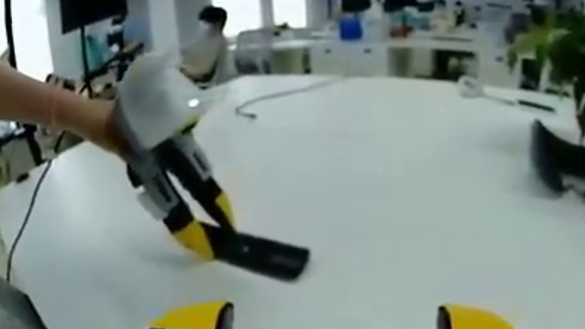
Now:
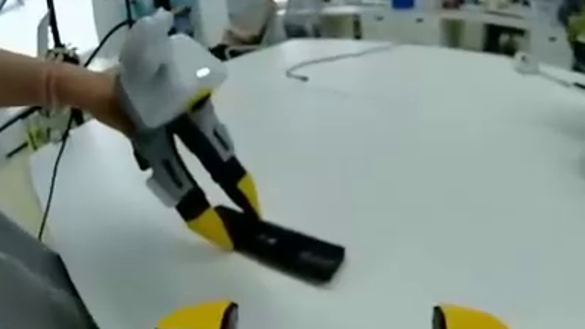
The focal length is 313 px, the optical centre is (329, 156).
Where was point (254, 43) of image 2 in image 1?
[205, 80]
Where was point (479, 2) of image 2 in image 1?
[427, 28]
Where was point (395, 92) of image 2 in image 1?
[340, 125]
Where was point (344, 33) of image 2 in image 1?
[293, 67]
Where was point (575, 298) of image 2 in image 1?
[522, 307]
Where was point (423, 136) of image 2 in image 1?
[366, 167]
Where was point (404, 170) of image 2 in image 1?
[348, 201]
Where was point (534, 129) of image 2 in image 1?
[476, 150]
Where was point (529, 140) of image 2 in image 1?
[472, 162]
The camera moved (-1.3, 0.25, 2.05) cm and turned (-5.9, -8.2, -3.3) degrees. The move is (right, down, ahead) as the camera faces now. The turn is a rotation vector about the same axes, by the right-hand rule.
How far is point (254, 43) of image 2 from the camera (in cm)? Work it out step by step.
In image 1: (205, 80)
Lens distortion: too large to triangulate
Depth by eye ≈ 228.0 cm
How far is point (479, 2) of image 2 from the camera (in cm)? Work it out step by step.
In image 1: (427, 28)
Lens distortion: too large to triangulate
Depth by eye ≈ 392.0 cm
